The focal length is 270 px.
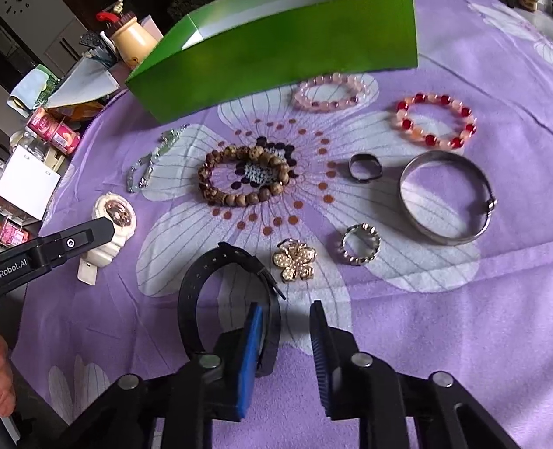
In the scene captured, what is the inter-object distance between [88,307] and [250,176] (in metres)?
0.186

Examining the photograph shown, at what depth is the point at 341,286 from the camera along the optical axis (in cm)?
13.0

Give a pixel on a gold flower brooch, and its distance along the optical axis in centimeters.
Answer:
(294,260), 13.4 centimeters

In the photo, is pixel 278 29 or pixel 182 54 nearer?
pixel 278 29

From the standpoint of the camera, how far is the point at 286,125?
19.8 cm

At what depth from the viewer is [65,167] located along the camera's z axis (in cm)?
40.5

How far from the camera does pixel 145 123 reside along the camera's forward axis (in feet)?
0.982

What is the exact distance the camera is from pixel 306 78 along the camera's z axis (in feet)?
0.708

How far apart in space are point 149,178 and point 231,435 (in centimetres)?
22.3

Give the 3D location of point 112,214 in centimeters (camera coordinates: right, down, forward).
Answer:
(-13.4, -1.0, 19.0)

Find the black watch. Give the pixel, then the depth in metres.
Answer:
[219, 293], 0.153 metres

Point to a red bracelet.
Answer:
[434, 120]

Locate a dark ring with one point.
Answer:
[364, 166]

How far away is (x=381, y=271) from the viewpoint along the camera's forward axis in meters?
0.126

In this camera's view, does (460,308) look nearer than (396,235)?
Yes

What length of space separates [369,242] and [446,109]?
12.3cm

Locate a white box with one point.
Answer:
(27, 184)

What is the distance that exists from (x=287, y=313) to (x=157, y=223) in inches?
5.12

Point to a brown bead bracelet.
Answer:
(242, 175)

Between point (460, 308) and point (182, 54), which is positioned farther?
point (182, 54)

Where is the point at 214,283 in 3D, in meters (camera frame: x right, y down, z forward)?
(-0.038, 0.035, 0.158)

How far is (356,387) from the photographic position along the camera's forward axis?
0.215ft

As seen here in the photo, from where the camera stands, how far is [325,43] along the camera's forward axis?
180mm
